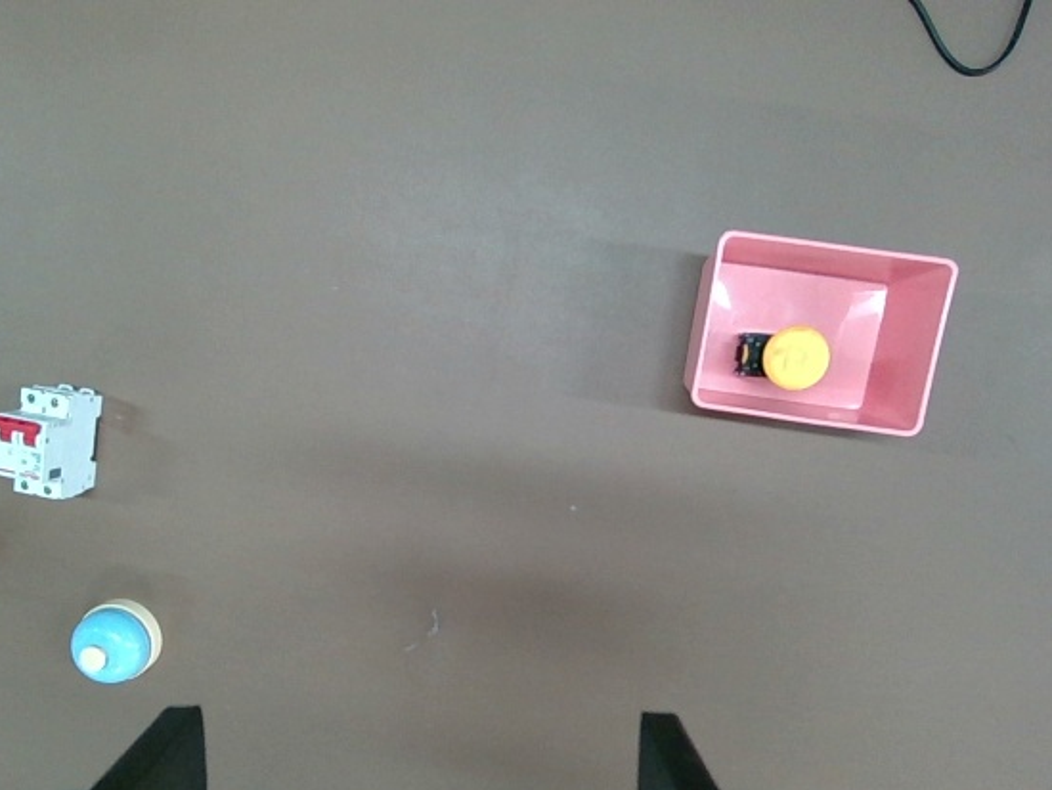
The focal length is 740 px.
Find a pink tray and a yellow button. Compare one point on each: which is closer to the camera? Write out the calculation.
Pink tray: at (878, 305), depth: about 51.1 cm
Yellow button: at (798, 352), depth: about 44.3 cm
Comparison: 44.3 < 51.1
Closer: yellow button
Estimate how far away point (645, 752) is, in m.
0.141
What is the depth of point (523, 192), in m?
0.518
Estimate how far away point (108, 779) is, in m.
0.121
